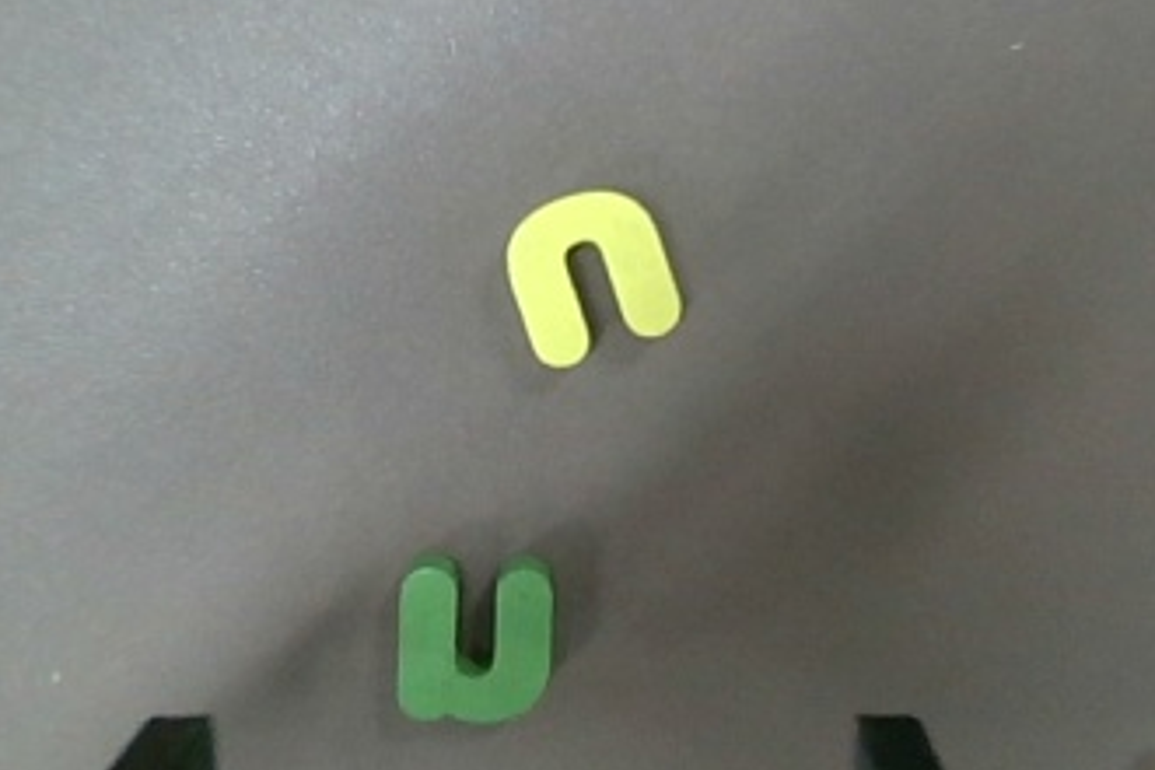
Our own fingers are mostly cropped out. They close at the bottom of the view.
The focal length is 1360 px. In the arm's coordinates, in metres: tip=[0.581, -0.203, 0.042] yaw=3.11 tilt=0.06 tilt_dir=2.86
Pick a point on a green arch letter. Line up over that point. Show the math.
Green arch letter: pixel (477, 638)
Spot straight below the gripper: (535, 632)
Offset right in the picture ≈ -0.009 m
Offset up in the picture ≈ -0.003 m
Picture right, in the arm's axes = (cos(yaw), sin(yaw)) = (cos(3.11), sin(3.11)) = (-1.000, 0.032)
Picture up, in the arm's axes = (-sin(yaw), cos(yaw)) = (-0.032, -1.000)
Move = offset right × picture right + offset up × picture up = -0.009 × (-1.000, 0.032) + (-0.003) × (-0.032, -1.000) = (0.009, 0.003) m
Goal = tip + move = (0.581, -0.203) + (0.009, 0.003) = (0.590, -0.200) m
Distance to move = √(0.009² + 0.003²) = 0.009 m
Lined up already (within 0.02 m)? 0.009 < 0.02, so yes
